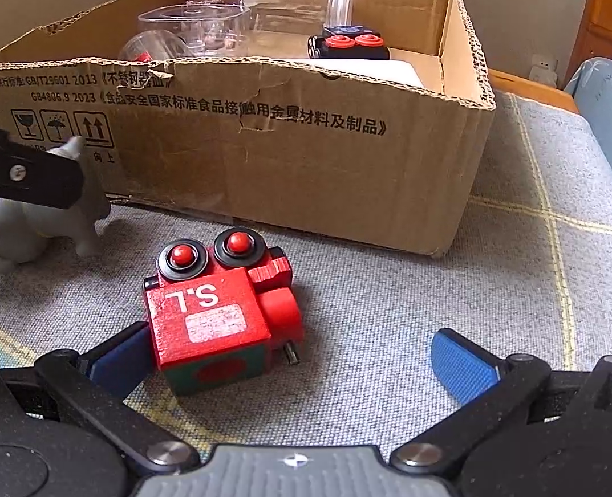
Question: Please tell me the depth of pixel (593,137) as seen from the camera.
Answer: The camera is 28.7 centimetres from pixel (593,137).

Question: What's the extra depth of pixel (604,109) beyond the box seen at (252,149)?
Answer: That's about 58.7 centimetres.

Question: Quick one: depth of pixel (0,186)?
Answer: 9.7 centimetres or so.

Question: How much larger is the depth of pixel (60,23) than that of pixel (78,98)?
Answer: It's 5.5 centimetres farther away.

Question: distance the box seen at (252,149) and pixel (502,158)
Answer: Somewhere around 17.3 centimetres.

